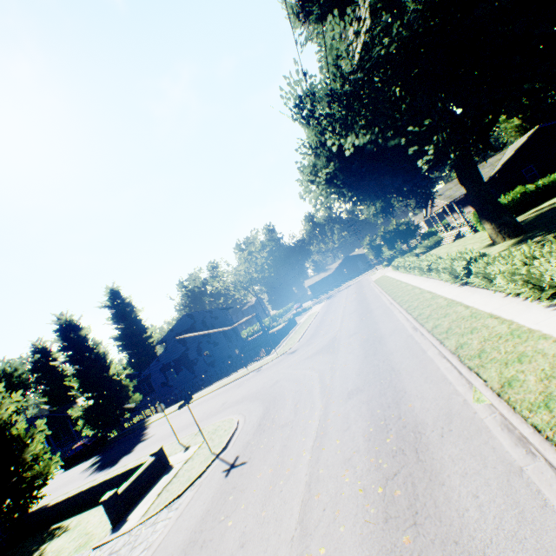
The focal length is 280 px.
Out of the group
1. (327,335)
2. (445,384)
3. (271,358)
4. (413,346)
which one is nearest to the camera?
(445,384)

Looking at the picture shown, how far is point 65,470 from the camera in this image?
91.1 feet

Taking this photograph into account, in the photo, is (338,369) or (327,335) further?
(327,335)

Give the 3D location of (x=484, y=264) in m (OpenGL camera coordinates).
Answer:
(8.98, 0.59, -12.10)

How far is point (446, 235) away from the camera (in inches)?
1543

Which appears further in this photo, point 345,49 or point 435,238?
point 435,238

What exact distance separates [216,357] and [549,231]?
32968mm

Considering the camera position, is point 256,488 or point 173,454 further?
point 173,454

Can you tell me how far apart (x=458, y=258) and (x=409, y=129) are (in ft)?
24.5

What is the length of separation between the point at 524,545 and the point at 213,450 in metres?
10.3

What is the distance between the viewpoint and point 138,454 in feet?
58.1

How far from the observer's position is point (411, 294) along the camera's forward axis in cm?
1862

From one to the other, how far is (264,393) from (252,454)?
613 cm

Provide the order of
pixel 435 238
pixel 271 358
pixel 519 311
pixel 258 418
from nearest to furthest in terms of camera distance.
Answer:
1. pixel 519 311
2. pixel 258 418
3. pixel 271 358
4. pixel 435 238

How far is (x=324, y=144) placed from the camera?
21.3 meters

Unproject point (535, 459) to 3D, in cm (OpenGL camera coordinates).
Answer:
(387, -272, -418)

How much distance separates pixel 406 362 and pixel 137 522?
33.2 ft

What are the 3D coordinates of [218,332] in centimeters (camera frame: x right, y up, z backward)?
(-767, -700, -3584)

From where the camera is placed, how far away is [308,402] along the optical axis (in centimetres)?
1082

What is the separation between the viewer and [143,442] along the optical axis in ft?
66.6

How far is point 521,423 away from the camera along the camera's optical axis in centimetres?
473

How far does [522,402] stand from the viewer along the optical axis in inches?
203

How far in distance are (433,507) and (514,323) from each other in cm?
614
